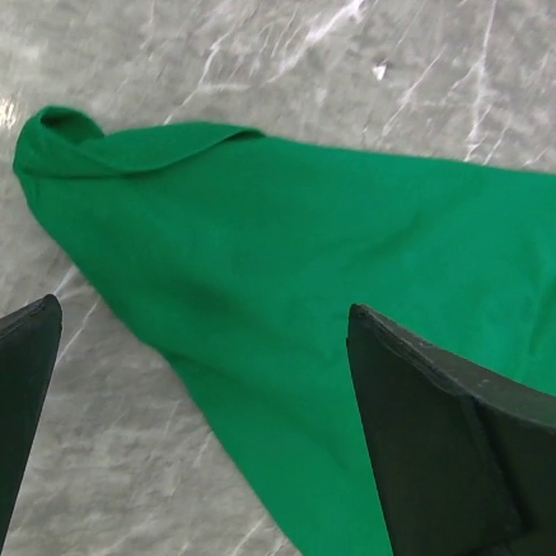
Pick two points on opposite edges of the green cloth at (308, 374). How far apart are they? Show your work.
Real size ≈ 25.1 cm
Opposite edges: (285, 531), (343, 149)
Apparent size = √((343 - 285)² + (531 - 149)²) = 386 px
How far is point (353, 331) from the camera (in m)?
0.144
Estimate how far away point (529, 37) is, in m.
0.358
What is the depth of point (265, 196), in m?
0.279
